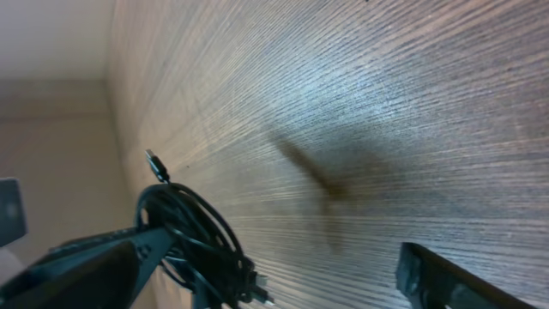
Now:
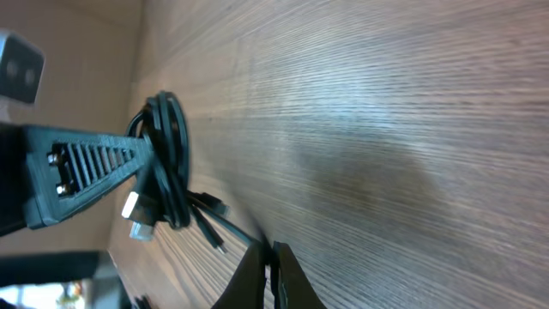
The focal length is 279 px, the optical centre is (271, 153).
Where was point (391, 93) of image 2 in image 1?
[303, 84]
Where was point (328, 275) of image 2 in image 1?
[325, 269]
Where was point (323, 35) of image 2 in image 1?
[237, 56]
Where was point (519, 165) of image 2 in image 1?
[416, 104]
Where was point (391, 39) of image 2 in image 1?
[284, 38]
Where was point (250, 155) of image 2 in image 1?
[227, 186]
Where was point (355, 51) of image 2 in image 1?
[263, 59]
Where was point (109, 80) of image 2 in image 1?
[101, 167]
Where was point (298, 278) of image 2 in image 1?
on the gripper
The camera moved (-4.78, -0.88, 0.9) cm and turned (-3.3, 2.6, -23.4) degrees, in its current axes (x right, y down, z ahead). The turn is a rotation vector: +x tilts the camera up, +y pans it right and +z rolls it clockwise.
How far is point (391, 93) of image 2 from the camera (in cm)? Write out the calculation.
In image 1: (303, 84)
Lens distortion: small
Without the rotation = (303, 84) rotated by (3.3, -2.6, 23.4) degrees = (319, 84)
Disparity in x = 319 - 391 = -72 px
Pixels from centre = 319 - 271 = 48 px
Depth = (focal length * move right - pixels from centre * move ahead) / disparity = (279 * (-4.78) - 48 * 0.9) / (-72) = (-1333.62 - 43.2) / (-72) = -1376.82 / (-72) = 19.1 cm
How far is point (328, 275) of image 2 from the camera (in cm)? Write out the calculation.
In image 1: (325, 269)
Lens distortion: small
Without the rotation = (325, 269) rotated by (3.3, -2.6, 23.4) degrees = (265, 260)
Disparity in x = 265 - 328 = -63 px
Pixels from centre = 265 - 271 = -6 px
Depth = (focal length * move right - pixels from centre * move ahead) / disparity = (279 * (-4.78) - (-6) * 0.9) / (-63) = (-1333.62 - (-5.4)) / (-63) = -1328.22 / (-63) = 21.1 cm
